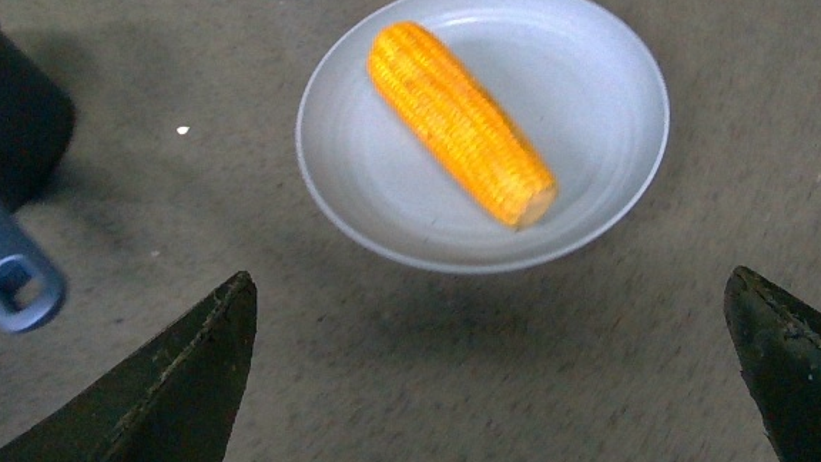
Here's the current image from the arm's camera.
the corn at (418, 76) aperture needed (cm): 4.5
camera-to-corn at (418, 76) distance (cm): 33.6
